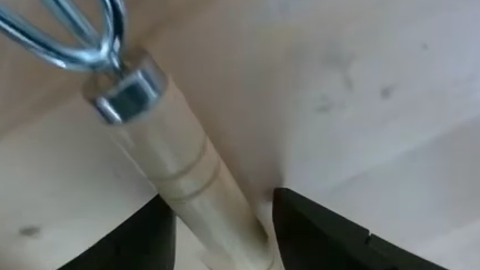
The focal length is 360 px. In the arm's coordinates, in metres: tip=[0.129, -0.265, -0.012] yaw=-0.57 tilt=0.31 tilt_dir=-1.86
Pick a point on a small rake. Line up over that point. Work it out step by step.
Small rake: pixel (162, 158)
Spot straight below the gripper: (221, 201)
Offset right in the picture ≈ -0.016 m
Offset up in the picture ≈ 0.032 m
Picture right, in the arm's axes = (cos(yaw), sin(yaw)) = (cos(-0.57), sin(-0.57)) = (0.842, -0.540)
Picture up, in the arm's axes = (-sin(yaw), cos(yaw)) = (0.540, 0.842)
Move = offset right × picture right + offset up × picture up = -0.016 × (0.842, -0.540) + 0.032 × (0.540, 0.842) = (0.004, 0.036) m
Goal = tip + move = (0.129, -0.265) + (0.004, 0.036) = (0.133, -0.229) m
Length of the move = √(0.004² + 0.036²) = 0.036 m
Lined up already (within 0.02 m)? 0.036 ≥ 0.02, so no
